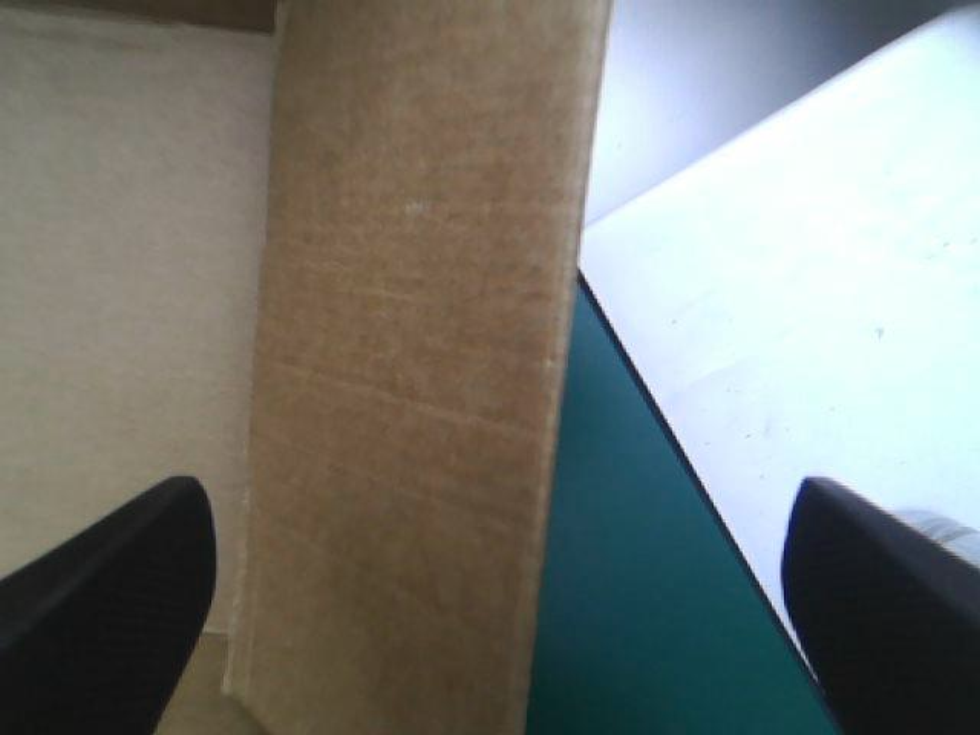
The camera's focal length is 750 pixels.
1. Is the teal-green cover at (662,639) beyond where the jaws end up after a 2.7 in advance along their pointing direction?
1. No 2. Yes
2.
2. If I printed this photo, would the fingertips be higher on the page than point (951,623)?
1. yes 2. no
1.
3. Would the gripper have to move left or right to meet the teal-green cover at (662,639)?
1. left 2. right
2.
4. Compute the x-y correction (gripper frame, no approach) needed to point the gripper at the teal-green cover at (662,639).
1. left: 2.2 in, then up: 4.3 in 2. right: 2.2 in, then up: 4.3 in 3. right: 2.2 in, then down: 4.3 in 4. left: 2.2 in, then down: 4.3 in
3.
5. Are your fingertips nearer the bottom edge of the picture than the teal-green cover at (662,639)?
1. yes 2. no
2.
